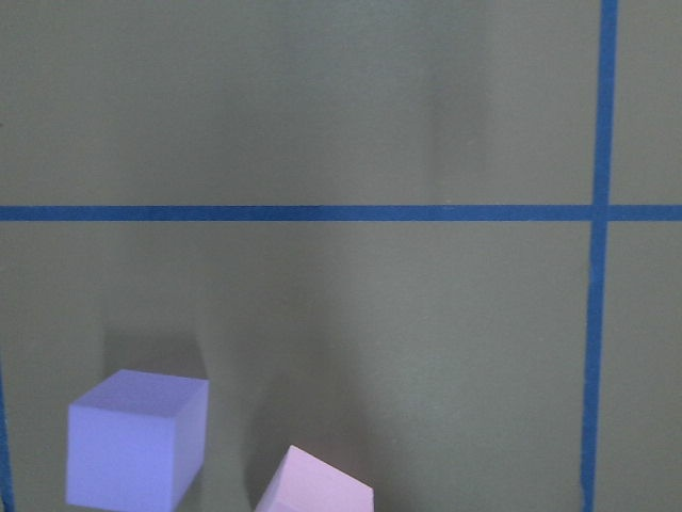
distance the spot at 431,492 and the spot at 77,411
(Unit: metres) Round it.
My estimate is 0.23 m.
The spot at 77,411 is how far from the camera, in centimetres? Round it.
Somewhere near 27 cm.
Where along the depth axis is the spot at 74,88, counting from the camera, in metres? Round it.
Its depth is about 0.31 m.
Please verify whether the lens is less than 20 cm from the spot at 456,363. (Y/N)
N
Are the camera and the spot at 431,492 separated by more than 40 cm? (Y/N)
N
